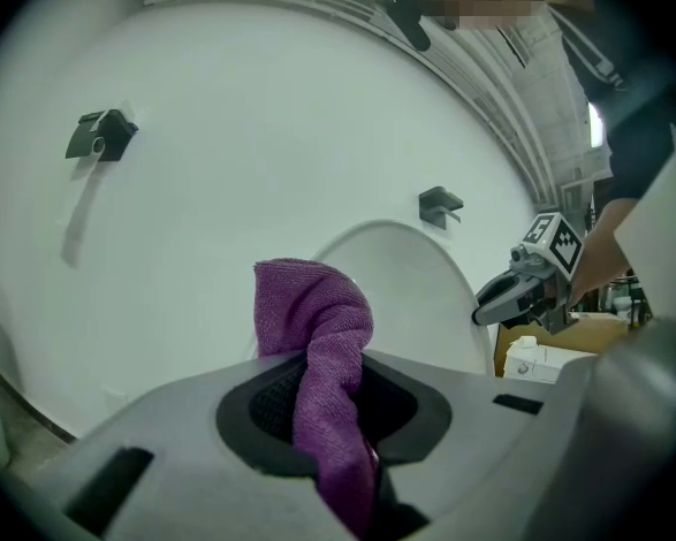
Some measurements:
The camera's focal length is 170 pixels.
From where this photo was taken, how far away is point (181,220) in cm? Just the number. -> 29.6
Depth of point (351,199) from the viewer in cm? Just the number. -> 47.5
is point (432,372) behind point (198,258) depth-wise -> No.
